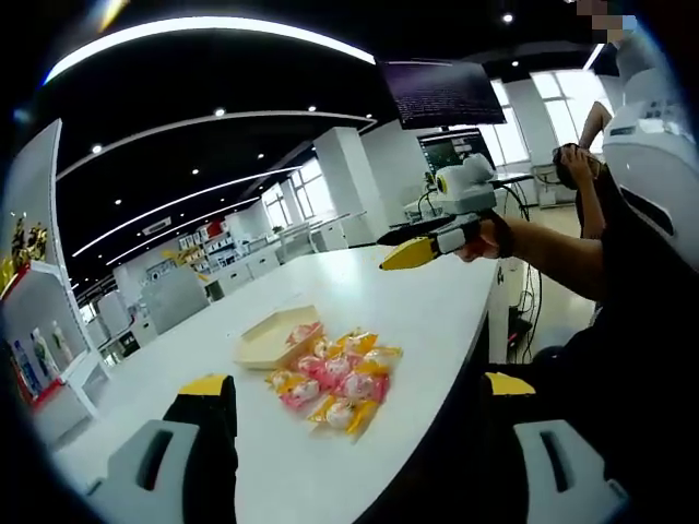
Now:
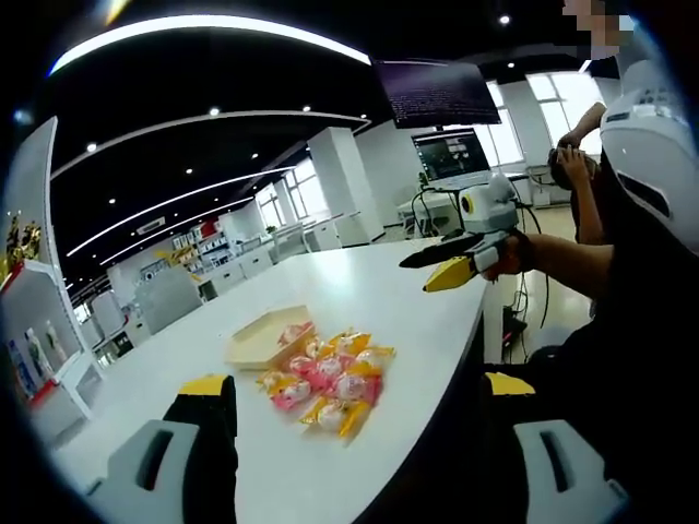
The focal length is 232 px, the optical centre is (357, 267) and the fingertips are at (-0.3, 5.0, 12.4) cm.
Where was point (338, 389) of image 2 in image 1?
[346, 388]
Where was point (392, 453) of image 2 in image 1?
[398, 450]
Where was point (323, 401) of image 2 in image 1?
[332, 399]
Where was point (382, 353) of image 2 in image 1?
[389, 352]
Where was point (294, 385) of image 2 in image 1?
[302, 384]
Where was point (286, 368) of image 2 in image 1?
[295, 367]
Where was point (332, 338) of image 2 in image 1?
[340, 338]
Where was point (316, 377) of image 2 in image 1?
[324, 376]
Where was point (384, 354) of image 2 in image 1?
[392, 353]
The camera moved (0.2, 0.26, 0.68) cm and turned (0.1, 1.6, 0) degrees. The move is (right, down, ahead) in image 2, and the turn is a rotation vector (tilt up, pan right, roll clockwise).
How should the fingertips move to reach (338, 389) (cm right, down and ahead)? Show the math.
Same point in image 1: (346, 388)
Lens distortion: small
Corrected for the turn = (346, 388) rotated by (-0.1, -1.6, 0) degrees = (339, 389)
Shift in x = 339 - 338 = 1 px, too small to triangulate
Depth by eye ≈ 24.6 cm
Right of the camera ≈ -2.2 cm
Down from the camera ≈ 14.5 cm
Offset = (right, down, depth) - fingertips = (-2.2, 14.5, 24.6) - (-0.3, 5.0, 12.4) = (-1.9, 9.5, 12.2) cm
Would closing now pinch that exact spot? no
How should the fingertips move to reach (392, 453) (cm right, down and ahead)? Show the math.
Same point in image 1: (398, 450)
Lens distortion: too large to triangulate
Depth by eye ≈ 16.4 cm
Right of the camera ≈ 3.3 cm
Down from the camera ≈ 17.6 cm
Offset = (right, down, depth) - fingertips = (3.3, 17.6, 16.4) - (-0.3, 5.0, 12.4) = (3.6, 12.6, 4.0) cm
Would closing now pinch that exact spot? no
